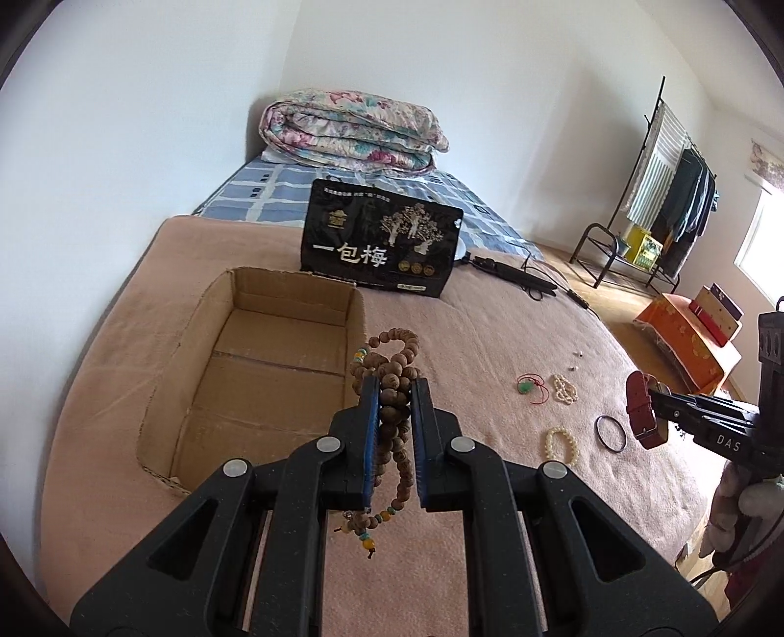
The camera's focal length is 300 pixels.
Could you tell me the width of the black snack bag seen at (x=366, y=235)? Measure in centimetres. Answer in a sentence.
Width-wise, the black snack bag seen at (x=366, y=235) comes in at 14.5 centimetres.
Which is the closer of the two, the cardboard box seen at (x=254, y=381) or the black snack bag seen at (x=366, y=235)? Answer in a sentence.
Of the cardboard box seen at (x=254, y=381) and the black snack bag seen at (x=366, y=235), the shallower in depth is the cardboard box.
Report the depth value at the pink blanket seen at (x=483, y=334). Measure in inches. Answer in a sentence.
The distance from the camera to the pink blanket seen at (x=483, y=334) is 17.6 inches.
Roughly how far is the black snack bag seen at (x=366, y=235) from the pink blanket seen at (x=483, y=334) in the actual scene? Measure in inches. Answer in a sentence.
A straight line from the black snack bag seen at (x=366, y=235) to the pink blanket seen at (x=483, y=334) would be 9.0 inches long.
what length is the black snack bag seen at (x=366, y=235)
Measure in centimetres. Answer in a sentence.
Based on the photo, the length of the black snack bag seen at (x=366, y=235) is estimated at 22.9 centimetres.
